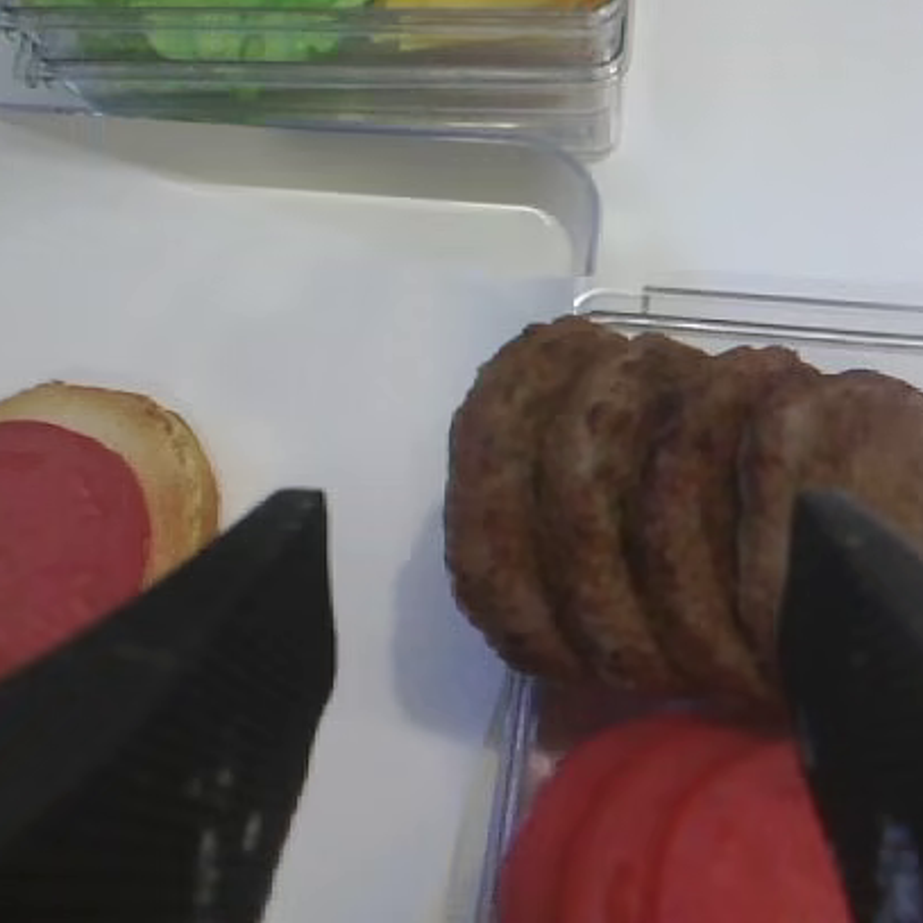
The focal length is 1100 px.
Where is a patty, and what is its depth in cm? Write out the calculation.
Location: (493, 549)
Opposite edges: (504, 659), (545, 324)
Size in pixels = √((545 − 504)² + (659 − 324)²) = 337 px
Actual size ≈ 7.7 cm
Depth = focal length × actual size ÷ size in pixels = 1100 × 7.7 ÷ 337 = 25.1 cm
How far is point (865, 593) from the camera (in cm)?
9.5
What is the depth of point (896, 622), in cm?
8.9
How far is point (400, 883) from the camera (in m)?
0.278
